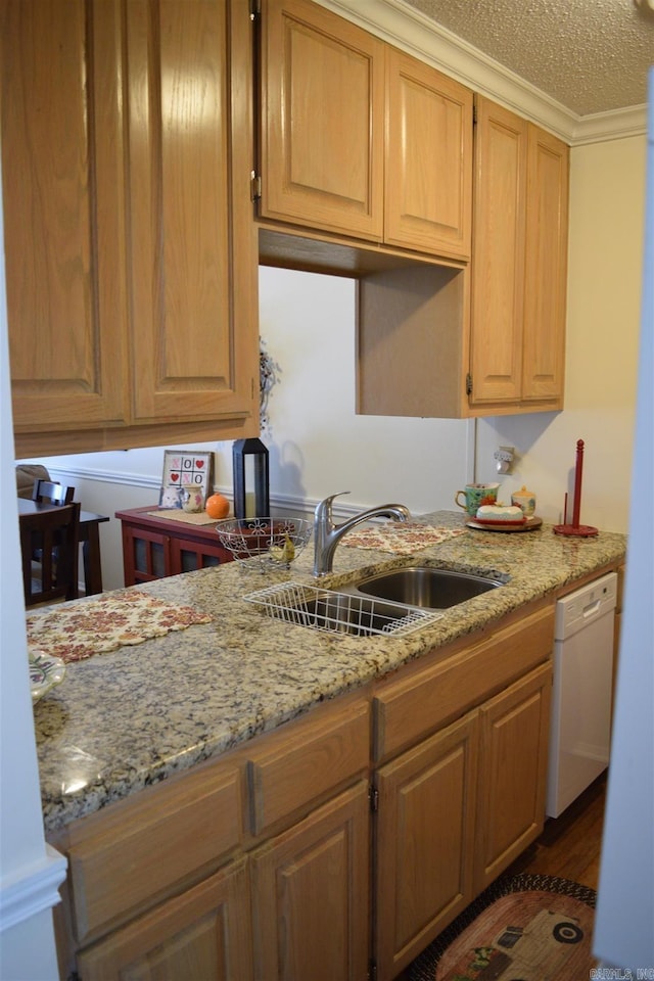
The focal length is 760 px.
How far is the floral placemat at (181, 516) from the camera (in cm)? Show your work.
Opposite edges: (147, 514), (215, 522)
True size ≈ 36.1 cm
Size in pixels = √((215 - 147)² + (522 - 514)²) = 68 px
Depth = focal length × true size / size in pixels = 760 × 36.1 / 68 = 403.5 cm
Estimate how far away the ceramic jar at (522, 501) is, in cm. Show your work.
Opposite edges: (524, 486), (524, 518)
True size ≈ 12.4 cm
Size in pixels = 518 - 486 = 32 px
Depth = focal length × true size / size in pixels = 760 × 12.4 / 32 = 294.5 cm
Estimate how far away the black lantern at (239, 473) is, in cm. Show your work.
Opposite edges: (255, 437), (256, 518)
True size ≈ 39.2 cm
Size in pixels = √((256 - 255)² + (518 - 437)²) = 81 px
Depth = focal length × true size / size in pixels = 760 × 39.2 / 81 = 367.8 cm
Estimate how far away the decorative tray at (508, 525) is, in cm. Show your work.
Opposite edges: (465, 527), (542, 524)
True size ≈ 28.5 cm
Size in pixels = √((542 - 465)² + (527 - 524)²) = 77 px
Depth = focal length × true size / size in pixels = 760 × 28.5 / 77 = 281.3 cm
